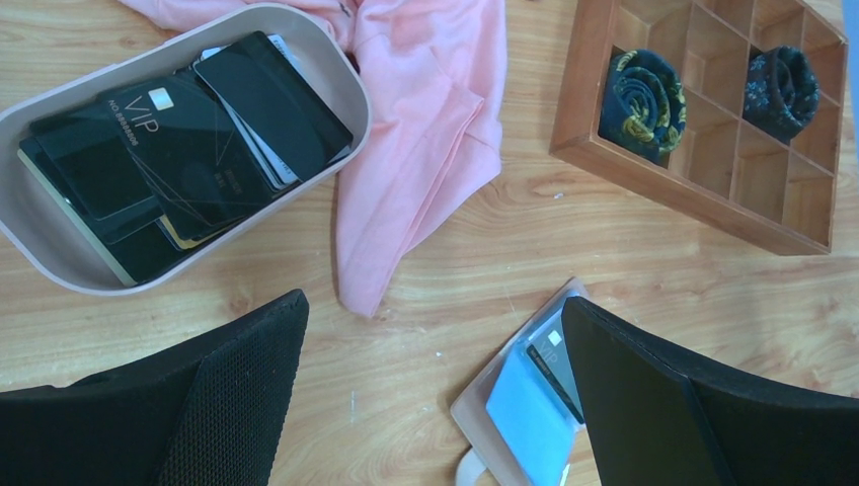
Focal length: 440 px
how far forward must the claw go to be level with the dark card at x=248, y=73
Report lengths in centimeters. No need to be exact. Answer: 16 cm
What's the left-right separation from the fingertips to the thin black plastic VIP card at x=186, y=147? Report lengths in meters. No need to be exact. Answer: 0.14 m left
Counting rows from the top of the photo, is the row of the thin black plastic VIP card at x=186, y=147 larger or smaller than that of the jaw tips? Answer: smaller
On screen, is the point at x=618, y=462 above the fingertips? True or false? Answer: false
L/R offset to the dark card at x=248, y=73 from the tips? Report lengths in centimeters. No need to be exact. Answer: 11 cm left
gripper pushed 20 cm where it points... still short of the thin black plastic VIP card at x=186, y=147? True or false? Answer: false
